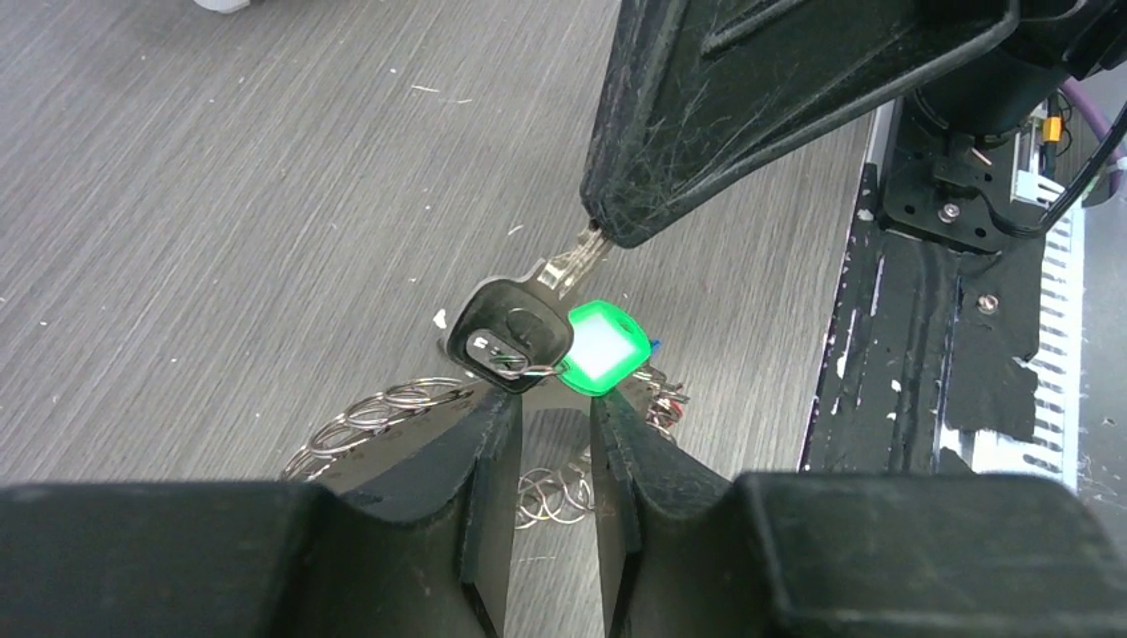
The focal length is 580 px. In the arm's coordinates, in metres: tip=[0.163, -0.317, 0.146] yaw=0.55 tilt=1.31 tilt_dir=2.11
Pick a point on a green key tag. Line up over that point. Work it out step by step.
Green key tag: pixel (608, 352)
Going straight down, the gripper lands at: (553, 391)
Gap right in the image ≈ 0.012 m
Gap up in the image ≈ 0.003 m
Image right, in the arm's axes = (cos(yaw), sin(yaw)) = (cos(0.55), sin(0.55)) = (0.853, 0.523)
Image up, in the arm's axes = (-sin(yaw), cos(yaw)) = (-0.523, 0.853)
Move = gap right × image right + gap up × image up = 0.012 × (0.853, 0.523) + 0.003 × (-0.523, 0.853) = (0.009, 0.009) m
New position = tip + move = (0.163, -0.317) + (0.009, 0.009) = (0.172, -0.308) m
Distance to move = √(0.009² + 0.009²) = 0.013 m
Lined up to begin with (within 0.02 m)? 0.013 < 0.02, so yes
